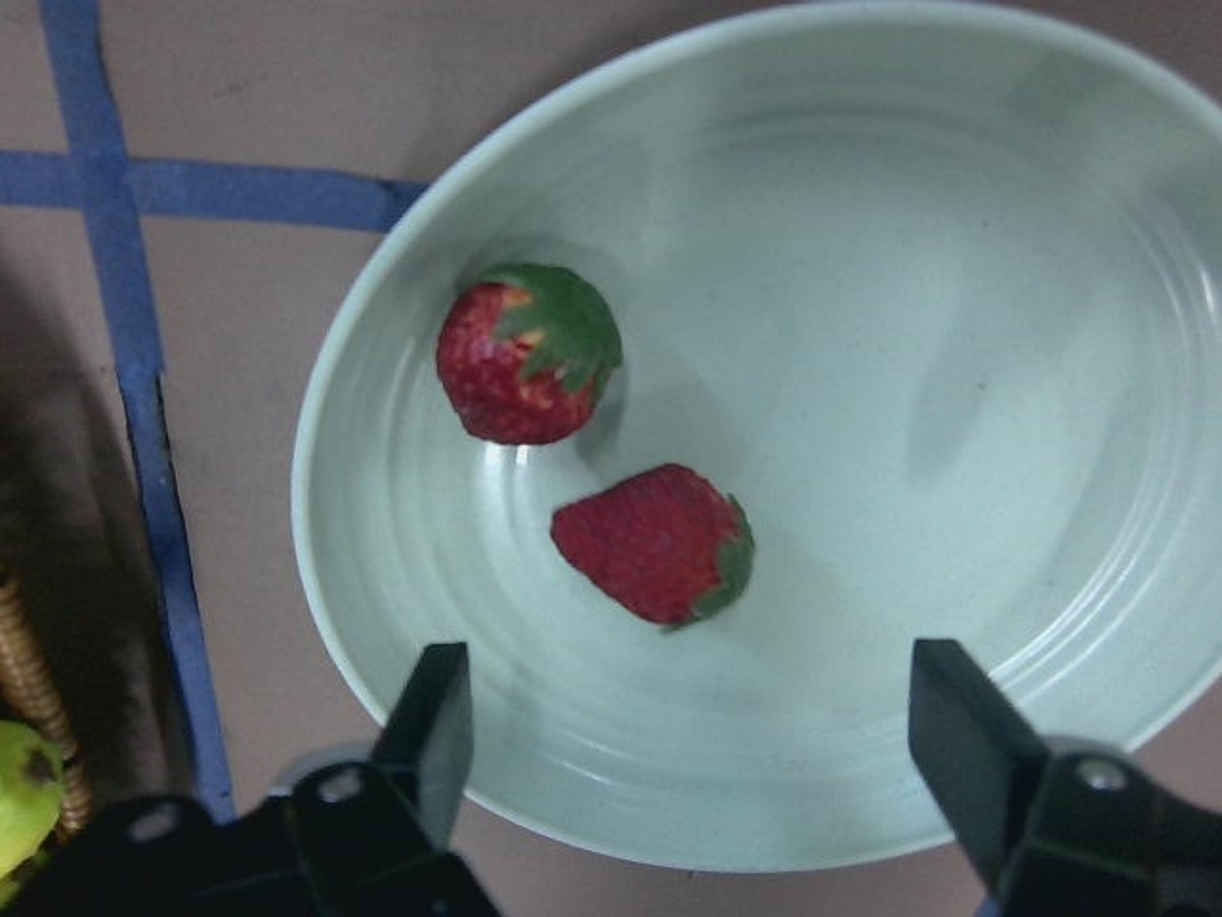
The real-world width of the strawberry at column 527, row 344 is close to 0.029 meters.
